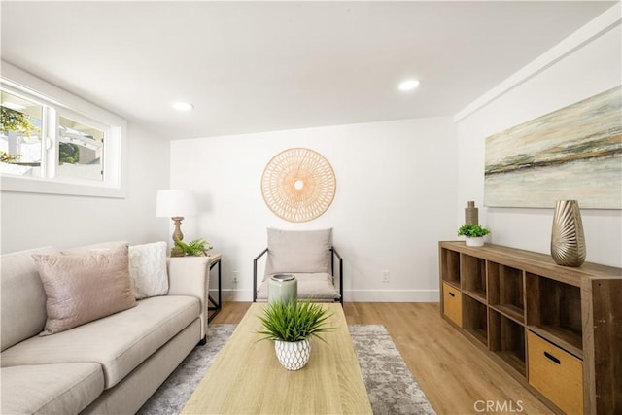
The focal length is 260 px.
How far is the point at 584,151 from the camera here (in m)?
1.59

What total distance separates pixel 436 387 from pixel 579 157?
167 centimetres

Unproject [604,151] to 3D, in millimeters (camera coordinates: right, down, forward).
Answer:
(1648, -317, 1482)

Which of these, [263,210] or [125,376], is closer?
[125,376]

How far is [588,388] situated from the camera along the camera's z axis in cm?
122

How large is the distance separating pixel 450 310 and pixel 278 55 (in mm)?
2628

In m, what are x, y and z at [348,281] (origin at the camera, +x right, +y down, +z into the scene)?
(0.45, 0.89, 3.17)

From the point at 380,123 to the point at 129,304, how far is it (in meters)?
2.98

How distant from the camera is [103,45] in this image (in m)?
1.51

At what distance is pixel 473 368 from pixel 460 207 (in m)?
1.76

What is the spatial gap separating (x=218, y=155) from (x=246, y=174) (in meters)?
0.45

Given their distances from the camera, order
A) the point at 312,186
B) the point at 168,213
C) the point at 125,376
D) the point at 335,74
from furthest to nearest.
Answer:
the point at 312,186, the point at 168,213, the point at 335,74, the point at 125,376

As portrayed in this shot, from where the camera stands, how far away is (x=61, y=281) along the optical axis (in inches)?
56.5

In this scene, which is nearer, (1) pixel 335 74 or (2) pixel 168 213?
(1) pixel 335 74

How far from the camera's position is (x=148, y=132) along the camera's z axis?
9.95ft

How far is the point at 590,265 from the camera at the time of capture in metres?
1.50

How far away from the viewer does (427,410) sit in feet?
4.74

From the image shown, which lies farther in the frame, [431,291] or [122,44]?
[431,291]

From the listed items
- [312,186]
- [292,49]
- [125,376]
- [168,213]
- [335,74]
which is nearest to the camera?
[125,376]

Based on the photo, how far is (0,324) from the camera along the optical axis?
126 cm

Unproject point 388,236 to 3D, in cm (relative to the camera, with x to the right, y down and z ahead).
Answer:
(93, 35, 316)

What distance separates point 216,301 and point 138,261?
144cm

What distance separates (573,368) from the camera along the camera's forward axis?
1.31 metres
